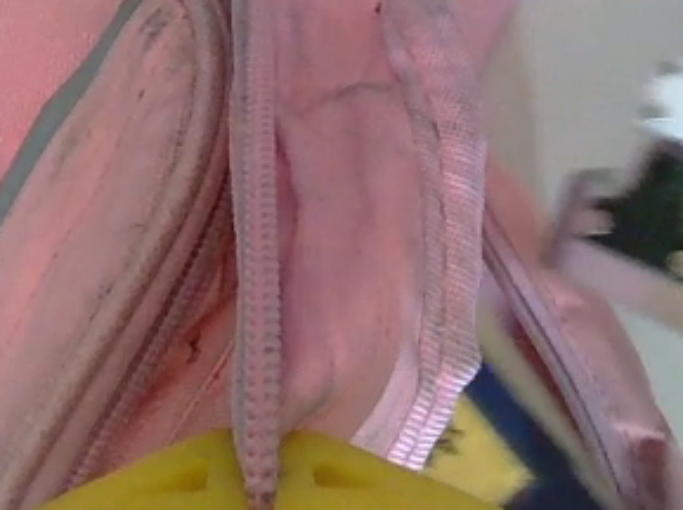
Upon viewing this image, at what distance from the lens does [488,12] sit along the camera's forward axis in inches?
15.28

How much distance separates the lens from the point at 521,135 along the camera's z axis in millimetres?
377

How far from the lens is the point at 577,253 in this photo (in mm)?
194

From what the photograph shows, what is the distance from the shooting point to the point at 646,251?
0.187 metres

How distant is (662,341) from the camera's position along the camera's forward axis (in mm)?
363

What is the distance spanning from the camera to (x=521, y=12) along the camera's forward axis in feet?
1.275
